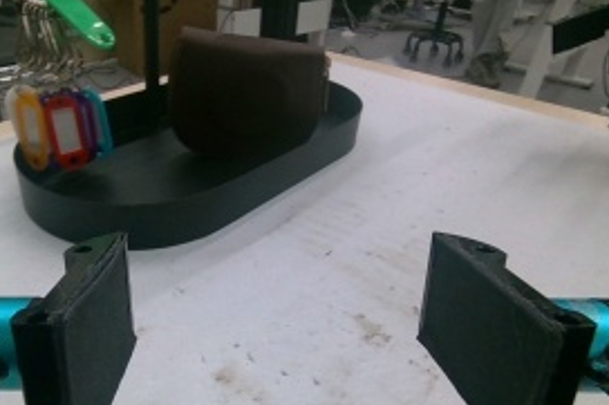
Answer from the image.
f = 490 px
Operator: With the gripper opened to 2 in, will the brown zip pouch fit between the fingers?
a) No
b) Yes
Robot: a) No
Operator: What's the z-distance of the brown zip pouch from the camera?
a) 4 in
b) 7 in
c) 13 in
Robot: c) 13 in
